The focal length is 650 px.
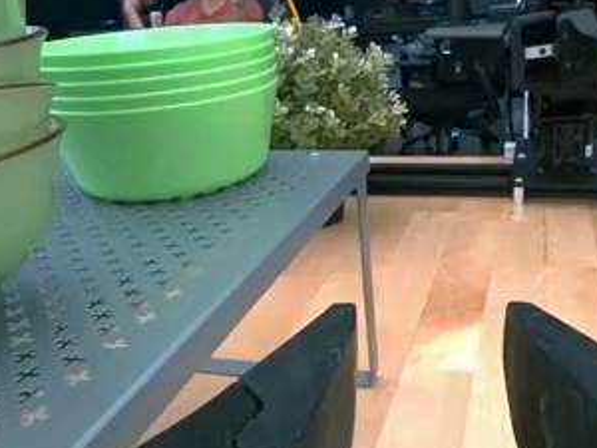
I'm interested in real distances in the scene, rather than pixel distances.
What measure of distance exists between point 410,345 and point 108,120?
26.8 centimetres

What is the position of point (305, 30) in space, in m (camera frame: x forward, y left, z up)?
(0.641, -0.009, 0.191)

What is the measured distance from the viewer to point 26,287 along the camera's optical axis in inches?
9.42

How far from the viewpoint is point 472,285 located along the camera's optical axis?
53.8 centimetres

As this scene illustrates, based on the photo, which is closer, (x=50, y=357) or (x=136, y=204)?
(x=50, y=357)

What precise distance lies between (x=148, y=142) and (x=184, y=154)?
0.017 metres

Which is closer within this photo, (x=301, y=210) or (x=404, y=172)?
(x=301, y=210)

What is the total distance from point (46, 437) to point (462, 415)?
27.6 cm

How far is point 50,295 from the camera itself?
9.06 inches

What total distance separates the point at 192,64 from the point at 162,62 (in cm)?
1.3

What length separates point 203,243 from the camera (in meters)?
0.264

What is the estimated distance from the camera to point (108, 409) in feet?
0.535

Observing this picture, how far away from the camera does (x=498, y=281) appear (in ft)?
1.758

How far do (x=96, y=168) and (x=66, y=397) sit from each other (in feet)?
0.527

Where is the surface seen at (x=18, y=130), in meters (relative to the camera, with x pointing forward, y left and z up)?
(0.185, 0.075, 0.025)

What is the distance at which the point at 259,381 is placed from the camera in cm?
7.6

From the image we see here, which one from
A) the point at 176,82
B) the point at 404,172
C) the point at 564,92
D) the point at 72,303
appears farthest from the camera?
the point at 404,172

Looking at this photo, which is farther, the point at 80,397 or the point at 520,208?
the point at 520,208

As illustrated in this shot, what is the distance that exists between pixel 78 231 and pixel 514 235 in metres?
0.458

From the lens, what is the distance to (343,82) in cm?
61.9

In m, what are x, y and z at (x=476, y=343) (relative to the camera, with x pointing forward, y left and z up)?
(0.449, -0.128, -0.085)

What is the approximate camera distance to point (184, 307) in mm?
211

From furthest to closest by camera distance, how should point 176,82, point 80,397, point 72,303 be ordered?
point 176,82 → point 72,303 → point 80,397
